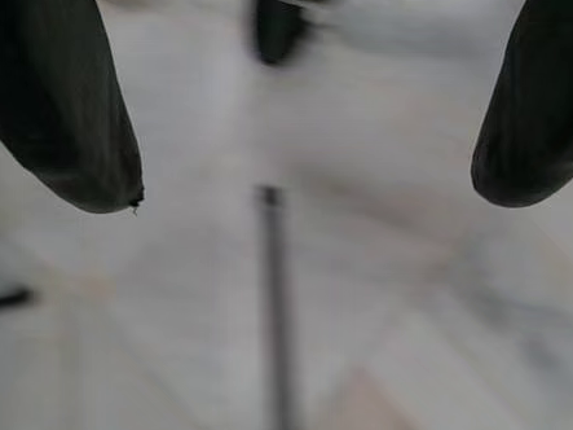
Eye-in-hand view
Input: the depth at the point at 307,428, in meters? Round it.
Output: Its depth is about 0.67 meters.
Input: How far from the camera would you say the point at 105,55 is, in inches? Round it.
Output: Around 3 inches.
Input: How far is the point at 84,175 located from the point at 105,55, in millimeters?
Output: Close to 19 millimeters.
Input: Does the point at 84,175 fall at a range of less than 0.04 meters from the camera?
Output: No
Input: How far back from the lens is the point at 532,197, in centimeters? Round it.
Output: Around 9 centimeters.
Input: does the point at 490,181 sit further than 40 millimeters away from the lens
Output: Yes
